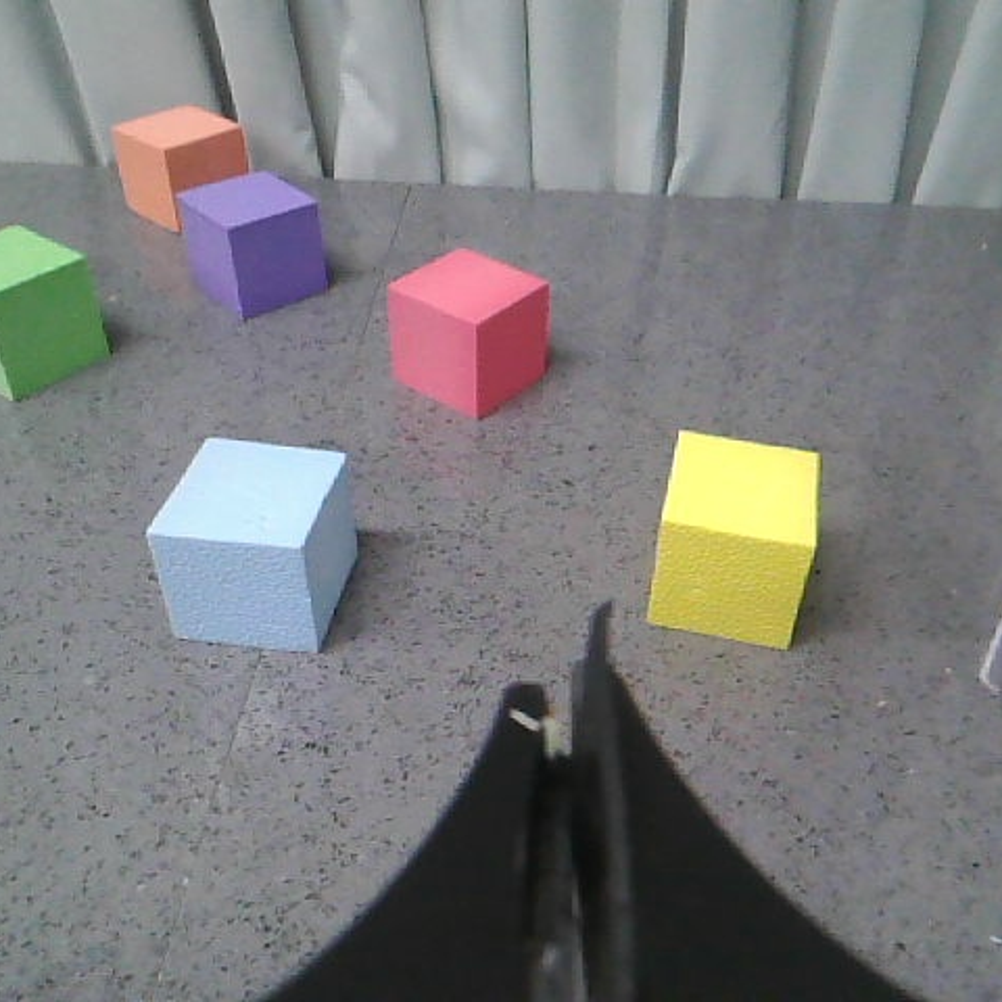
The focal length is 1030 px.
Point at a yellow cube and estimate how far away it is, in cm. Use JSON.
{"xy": [744, 499], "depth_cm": 41.0}
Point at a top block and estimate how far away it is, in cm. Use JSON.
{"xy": [172, 151], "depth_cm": 66.6}
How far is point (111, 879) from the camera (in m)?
0.339
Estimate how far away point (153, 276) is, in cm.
65.3
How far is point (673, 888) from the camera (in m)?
0.074
